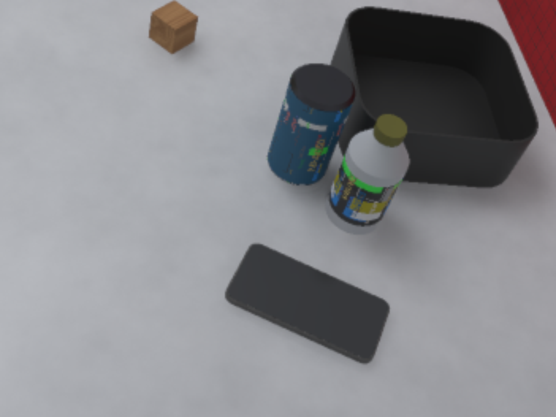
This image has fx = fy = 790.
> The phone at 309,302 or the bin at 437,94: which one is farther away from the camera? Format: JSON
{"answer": "bin"}
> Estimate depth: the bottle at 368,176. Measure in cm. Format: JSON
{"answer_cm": 74.4}
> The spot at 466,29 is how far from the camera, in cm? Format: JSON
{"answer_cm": 96.1}
